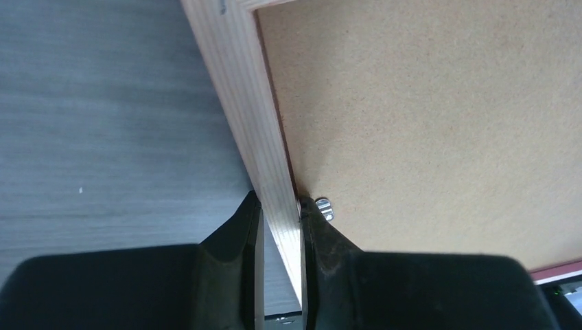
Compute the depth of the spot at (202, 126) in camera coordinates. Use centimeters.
11.8 centimeters
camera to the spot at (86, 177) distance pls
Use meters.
0.123 meters
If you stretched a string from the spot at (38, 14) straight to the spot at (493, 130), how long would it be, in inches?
7.3 inches
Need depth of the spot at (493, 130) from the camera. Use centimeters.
14.8 centimeters
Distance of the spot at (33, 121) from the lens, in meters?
0.101 meters
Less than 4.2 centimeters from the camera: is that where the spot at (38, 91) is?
no
